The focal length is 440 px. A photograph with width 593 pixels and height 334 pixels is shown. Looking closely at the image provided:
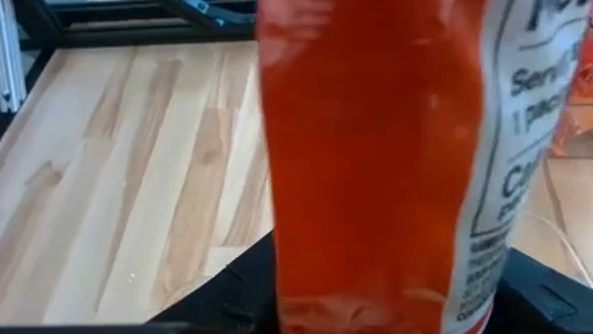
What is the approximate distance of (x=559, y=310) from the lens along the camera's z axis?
0.058 metres

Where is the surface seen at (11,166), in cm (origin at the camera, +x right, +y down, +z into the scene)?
(-30.7, -0.1, 50.4)

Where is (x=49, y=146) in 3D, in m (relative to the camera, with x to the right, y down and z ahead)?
(-0.273, -0.023, 0.514)

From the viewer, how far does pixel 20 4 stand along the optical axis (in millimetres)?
571

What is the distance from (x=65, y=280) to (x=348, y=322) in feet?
1.370

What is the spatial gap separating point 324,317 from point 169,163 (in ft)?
1.418

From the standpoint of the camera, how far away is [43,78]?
0.586 m

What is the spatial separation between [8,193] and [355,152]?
0.528 metres

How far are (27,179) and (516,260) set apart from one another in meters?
0.524

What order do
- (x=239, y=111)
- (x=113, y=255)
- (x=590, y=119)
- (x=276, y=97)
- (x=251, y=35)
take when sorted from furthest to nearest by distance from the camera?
1. (x=251, y=35)
2. (x=239, y=111)
3. (x=113, y=255)
4. (x=590, y=119)
5. (x=276, y=97)

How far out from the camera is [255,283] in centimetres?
7.1

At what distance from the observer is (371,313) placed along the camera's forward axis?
6.0cm

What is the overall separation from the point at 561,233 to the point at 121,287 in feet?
1.257

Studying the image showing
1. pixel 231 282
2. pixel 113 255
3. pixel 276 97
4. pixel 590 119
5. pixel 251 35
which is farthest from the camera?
pixel 251 35

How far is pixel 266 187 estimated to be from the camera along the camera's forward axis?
0.435 m

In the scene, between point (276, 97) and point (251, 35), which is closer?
point (276, 97)

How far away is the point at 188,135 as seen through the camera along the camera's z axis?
0.490m

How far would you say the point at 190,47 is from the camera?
58.1cm

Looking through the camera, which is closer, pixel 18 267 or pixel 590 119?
pixel 590 119

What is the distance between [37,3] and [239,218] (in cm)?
40.1

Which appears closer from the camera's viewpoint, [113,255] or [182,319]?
[182,319]

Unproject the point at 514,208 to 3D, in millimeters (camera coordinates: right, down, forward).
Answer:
(30, 6, 58)

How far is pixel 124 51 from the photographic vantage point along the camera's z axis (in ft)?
1.950
